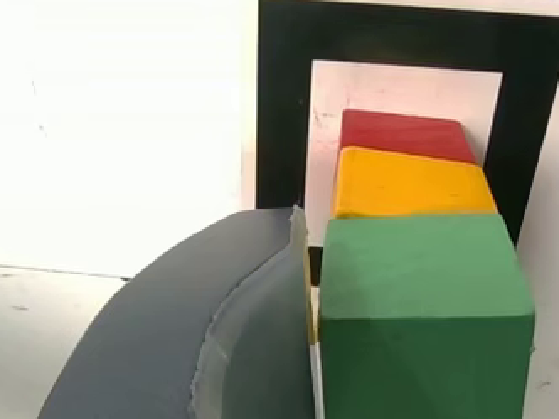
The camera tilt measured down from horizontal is 62 deg.
